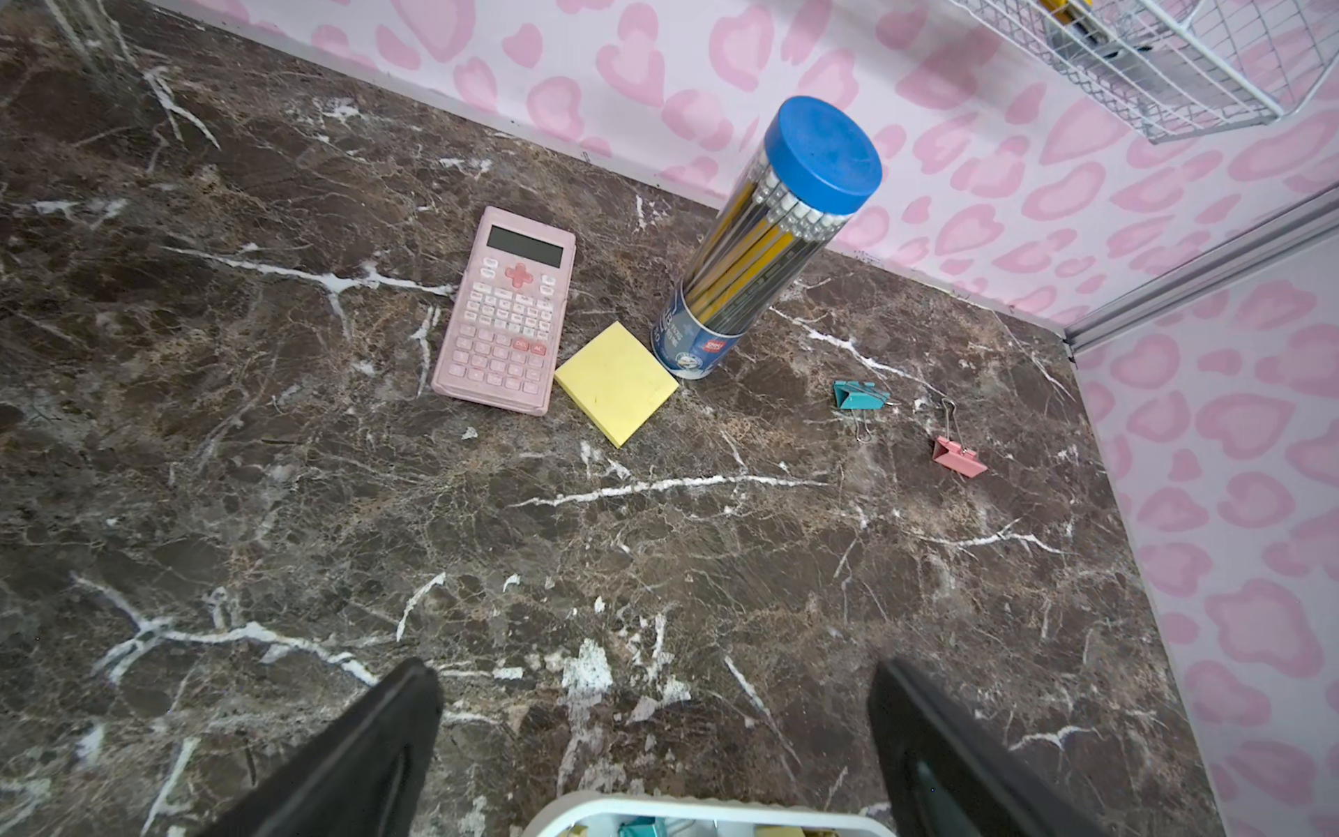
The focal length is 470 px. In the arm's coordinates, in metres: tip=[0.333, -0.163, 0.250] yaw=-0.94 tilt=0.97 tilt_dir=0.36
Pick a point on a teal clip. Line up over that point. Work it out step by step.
Teal clip: pixel (859, 395)
Where the gripper would land: (520, 670)
Error right in the picture ≈ 0.294 m
Error up in the picture ≈ 0.221 m
Picture right, in the arm's axes = (cos(yaw), sin(yaw)) = (cos(-0.94), sin(-0.94)) = (0.590, -0.808)
Picture up, in the arm's axes = (-sin(yaw), cos(yaw)) = (0.808, 0.590)
Move = error right × picture right + error up × picture up = 0.294 × (0.590, -0.808) + 0.221 × (0.808, 0.590) = (0.352, -0.107) m
Target = tip + move = (0.333, -0.163) + (0.352, -0.107) = (0.685, -0.270) m
Distance to move = √(0.352² + (-0.107)²) = 0.368 m
Lined up before the move (within 0.02 m)? 0.368 ≥ 0.02, so no
